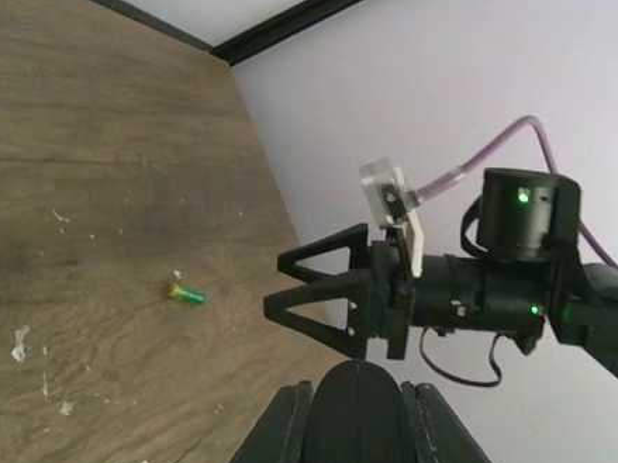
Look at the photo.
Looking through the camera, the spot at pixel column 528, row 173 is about 392 millimetres away.
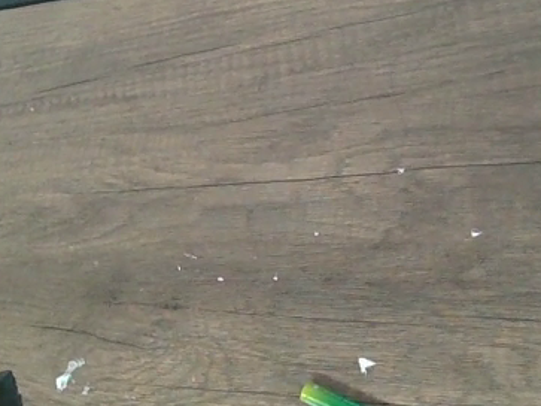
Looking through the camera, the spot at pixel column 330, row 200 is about 327 millimetres away.
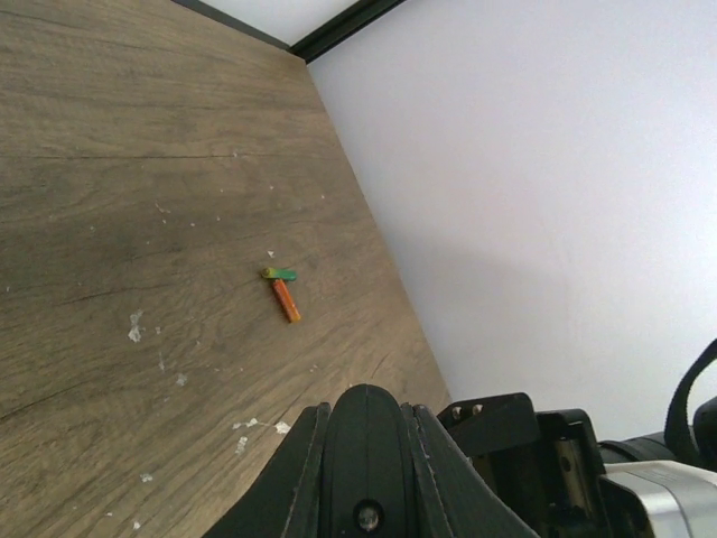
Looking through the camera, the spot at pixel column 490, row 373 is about 771 millimetres away.
